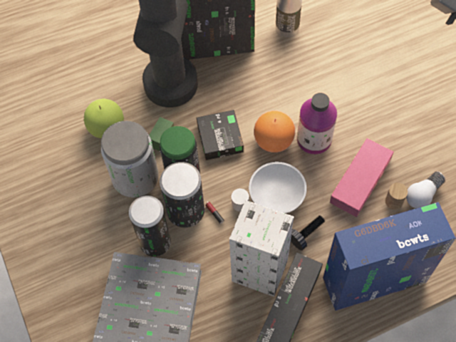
Measured point to point, the point at (253, 200) and the bottle at (316, 124) are seventeen centimetres apart.
Relative to the camera, the jar at (130, 159) sits at a depth of one hundred seventeen centimetres.
The bottle at (316, 124) is at a depth of one hundred twenty-three centimetres.
From the camera's viewpoint, the closer of the cylinder at (396, 196) and the point at (397, 231) is the point at (397, 231).
The can at (149, 226) appears at a camera distance of one hundred twelve centimetres.
The scene depth at the point at (12, 192) is one hundred thirty centimetres.
